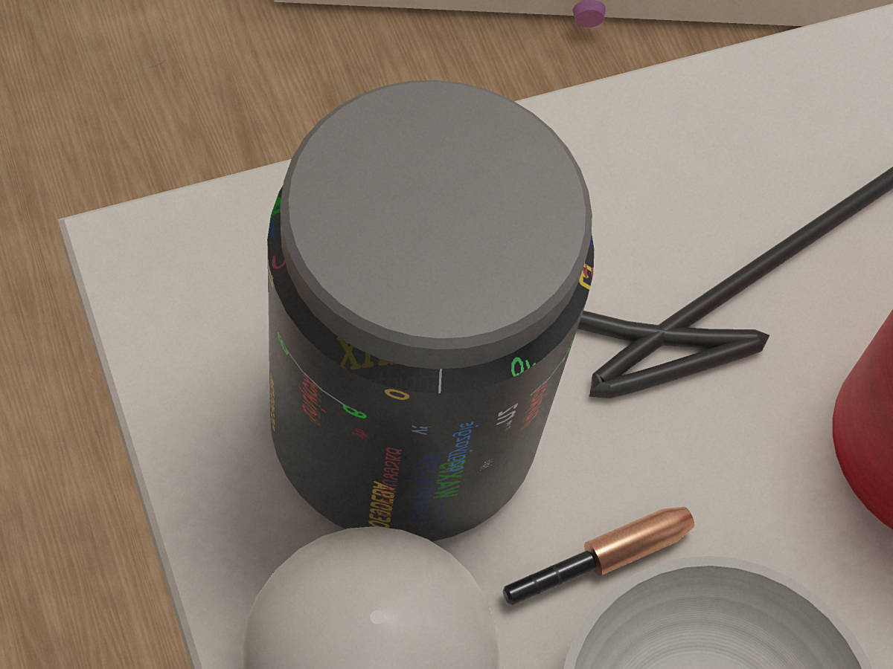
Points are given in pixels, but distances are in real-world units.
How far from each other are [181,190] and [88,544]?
722 millimetres

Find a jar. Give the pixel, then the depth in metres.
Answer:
(422, 304), 0.424 metres

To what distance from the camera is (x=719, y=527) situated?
55.1 centimetres

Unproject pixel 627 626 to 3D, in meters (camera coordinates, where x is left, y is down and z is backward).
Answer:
(-0.054, 0.087, -0.518)

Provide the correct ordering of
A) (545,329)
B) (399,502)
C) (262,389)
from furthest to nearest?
(262,389), (399,502), (545,329)

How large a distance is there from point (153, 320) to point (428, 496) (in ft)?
0.41

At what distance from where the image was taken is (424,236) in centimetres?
43.3

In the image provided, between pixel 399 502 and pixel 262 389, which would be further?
pixel 262 389

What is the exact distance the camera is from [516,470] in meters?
0.52

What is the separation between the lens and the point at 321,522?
540 millimetres

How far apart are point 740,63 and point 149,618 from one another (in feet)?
2.46

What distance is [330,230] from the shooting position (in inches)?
16.98

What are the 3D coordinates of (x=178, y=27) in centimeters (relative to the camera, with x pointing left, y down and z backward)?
(22.5, -25.9, -147.2)

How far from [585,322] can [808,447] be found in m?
0.08

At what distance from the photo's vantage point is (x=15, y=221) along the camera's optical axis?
54.19 inches

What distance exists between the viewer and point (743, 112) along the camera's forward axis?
0.62 metres

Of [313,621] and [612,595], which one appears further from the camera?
[612,595]

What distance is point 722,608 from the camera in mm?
525
